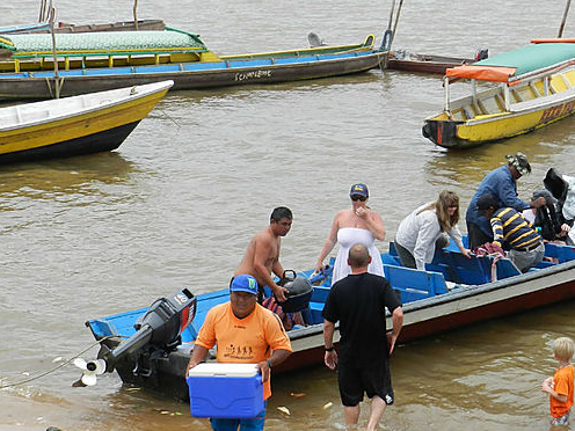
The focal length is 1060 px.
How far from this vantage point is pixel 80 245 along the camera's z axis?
1559cm

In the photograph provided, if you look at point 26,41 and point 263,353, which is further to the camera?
point 26,41

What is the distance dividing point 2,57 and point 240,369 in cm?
2137

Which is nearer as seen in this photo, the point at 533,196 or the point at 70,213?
the point at 533,196

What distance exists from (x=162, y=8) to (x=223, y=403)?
1853 inches

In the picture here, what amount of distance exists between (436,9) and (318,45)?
2034 centimetres

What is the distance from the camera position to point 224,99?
28.1 metres

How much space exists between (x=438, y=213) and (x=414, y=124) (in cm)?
1431

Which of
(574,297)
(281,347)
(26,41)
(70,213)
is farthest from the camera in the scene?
(26,41)

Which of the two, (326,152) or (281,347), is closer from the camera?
(281,347)

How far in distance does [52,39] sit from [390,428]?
18386 mm

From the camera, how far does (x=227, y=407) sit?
7446 mm

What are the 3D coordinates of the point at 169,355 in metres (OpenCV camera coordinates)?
(-1.06, 1.26, 9.58)

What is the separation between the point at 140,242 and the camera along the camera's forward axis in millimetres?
15766

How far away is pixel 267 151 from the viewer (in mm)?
22445

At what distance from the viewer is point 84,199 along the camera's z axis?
18.3m

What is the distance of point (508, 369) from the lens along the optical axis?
1093 cm

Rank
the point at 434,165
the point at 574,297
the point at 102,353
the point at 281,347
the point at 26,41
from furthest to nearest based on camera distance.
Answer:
the point at 26,41
the point at 434,165
the point at 574,297
the point at 102,353
the point at 281,347

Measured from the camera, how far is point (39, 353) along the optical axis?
11349mm

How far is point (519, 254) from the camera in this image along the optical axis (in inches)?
473

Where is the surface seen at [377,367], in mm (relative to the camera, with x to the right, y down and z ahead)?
(731, 1240, 8593)

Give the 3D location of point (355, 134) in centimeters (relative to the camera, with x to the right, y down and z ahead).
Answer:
(153, -181, 2404)

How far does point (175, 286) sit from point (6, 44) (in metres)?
14.9
